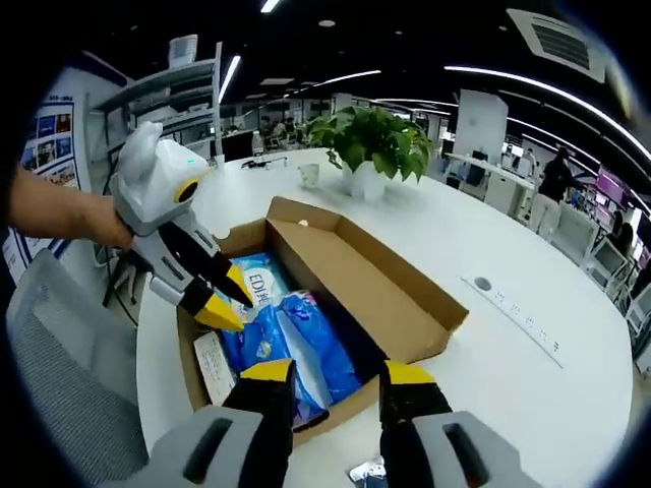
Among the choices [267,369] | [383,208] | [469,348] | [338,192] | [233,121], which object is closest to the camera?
[267,369]

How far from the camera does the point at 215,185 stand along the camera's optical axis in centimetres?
81.9

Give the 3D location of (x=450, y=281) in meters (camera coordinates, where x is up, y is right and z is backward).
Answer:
(-0.037, 0.211, -0.356)

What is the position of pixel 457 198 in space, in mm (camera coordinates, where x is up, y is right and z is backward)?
(259, 503, -760)

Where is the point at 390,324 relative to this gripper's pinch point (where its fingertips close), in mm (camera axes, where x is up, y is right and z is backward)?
(-7, 42, -72)

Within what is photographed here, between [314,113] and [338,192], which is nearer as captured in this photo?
[338,192]

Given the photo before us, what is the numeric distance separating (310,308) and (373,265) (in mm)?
172

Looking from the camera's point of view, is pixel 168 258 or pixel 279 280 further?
pixel 279 280

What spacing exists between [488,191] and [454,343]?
3003mm

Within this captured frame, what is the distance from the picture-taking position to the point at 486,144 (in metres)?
3.59

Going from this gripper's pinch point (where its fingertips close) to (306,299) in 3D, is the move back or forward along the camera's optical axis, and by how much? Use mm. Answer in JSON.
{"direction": "forward", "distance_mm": 95}

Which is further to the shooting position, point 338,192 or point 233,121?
point 233,121

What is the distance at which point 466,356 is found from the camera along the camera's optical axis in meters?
0.23

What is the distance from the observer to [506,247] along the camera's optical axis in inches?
18.55

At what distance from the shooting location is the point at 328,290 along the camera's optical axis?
0.21 metres

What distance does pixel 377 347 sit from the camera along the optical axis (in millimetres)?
160

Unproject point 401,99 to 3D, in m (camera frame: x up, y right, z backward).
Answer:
(4.599, 1.865, -4.598)

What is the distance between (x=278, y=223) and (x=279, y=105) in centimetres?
673.6

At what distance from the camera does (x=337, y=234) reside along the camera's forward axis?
16.67 inches

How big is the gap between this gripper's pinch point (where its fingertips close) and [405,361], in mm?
56

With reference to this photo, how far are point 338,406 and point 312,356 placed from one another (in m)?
0.06

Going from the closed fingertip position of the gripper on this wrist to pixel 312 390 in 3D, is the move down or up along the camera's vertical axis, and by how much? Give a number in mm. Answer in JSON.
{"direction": "down", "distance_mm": 49}

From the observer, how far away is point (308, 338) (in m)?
0.18

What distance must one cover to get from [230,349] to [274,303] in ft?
0.27

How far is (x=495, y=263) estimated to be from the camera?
1.331ft

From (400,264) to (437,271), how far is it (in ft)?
0.37

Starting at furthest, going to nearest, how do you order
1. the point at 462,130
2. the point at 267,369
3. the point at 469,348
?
the point at 462,130, the point at 469,348, the point at 267,369
